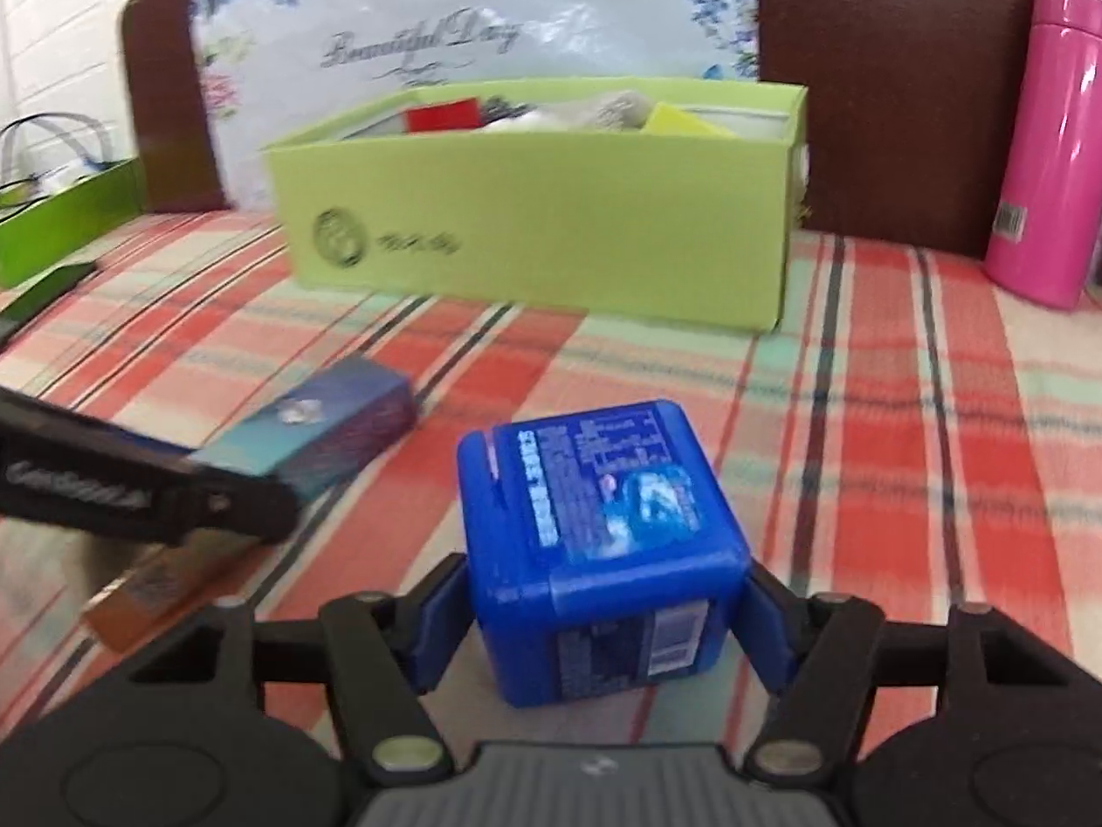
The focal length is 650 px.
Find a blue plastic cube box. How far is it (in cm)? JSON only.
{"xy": [595, 542], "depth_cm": 11.5}
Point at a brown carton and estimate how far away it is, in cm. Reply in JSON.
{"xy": [151, 594], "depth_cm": 15.4}
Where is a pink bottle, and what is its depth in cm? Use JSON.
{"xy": [1068, 140], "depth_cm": 25.6}
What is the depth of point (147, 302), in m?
0.37
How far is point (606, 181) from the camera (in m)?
0.26
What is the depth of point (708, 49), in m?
0.35
